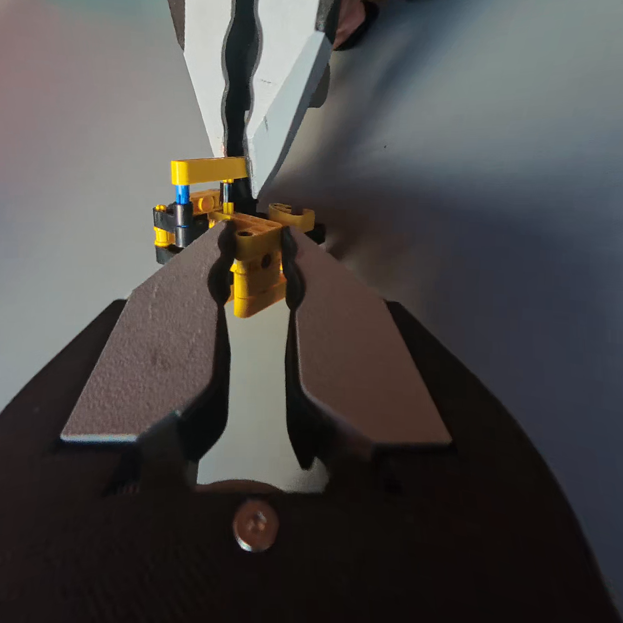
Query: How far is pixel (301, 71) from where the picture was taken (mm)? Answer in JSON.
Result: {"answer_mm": 127}
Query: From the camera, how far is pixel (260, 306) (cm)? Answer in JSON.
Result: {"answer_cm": 14.4}
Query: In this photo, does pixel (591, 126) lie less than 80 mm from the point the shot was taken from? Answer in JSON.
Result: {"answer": false}
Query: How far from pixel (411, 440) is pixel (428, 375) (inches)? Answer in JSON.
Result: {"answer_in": 0.6}
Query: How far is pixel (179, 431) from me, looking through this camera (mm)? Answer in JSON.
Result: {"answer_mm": 67}
